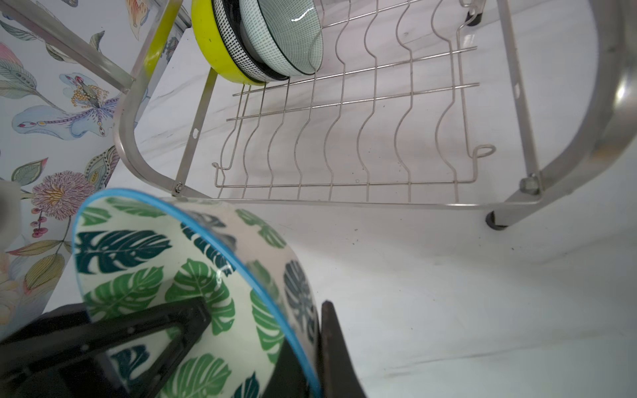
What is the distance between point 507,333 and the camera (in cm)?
17.4

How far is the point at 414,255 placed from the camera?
0.214 meters

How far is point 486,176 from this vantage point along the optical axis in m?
0.212

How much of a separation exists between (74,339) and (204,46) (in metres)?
0.240

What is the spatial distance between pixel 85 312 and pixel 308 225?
18.7 cm

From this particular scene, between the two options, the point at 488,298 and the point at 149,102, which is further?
the point at 149,102

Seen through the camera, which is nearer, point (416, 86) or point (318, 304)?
point (318, 304)

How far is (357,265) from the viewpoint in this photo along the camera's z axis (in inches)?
9.03

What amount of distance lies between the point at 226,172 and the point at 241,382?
26.6cm

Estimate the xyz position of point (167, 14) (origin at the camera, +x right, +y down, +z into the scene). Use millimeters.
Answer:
(-147, -168, 229)

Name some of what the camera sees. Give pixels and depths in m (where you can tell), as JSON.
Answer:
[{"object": "black-dotted bowl", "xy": [234, 42], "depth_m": 0.212}, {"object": "lime green bowl", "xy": [213, 52], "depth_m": 0.229}, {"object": "two-tier silver wire dish rack", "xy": [612, 113]}, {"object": "pale green bowl", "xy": [286, 37]}]

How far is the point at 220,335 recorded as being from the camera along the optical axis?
12.9 cm

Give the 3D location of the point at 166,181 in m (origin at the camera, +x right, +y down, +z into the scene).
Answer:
(-0.148, -0.007, 0.229)

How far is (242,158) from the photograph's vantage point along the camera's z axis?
33.3 centimetres

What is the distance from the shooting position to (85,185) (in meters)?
0.472

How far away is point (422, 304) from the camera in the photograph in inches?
7.86

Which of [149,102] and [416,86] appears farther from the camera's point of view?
[149,102]

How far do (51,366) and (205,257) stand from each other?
0.065m
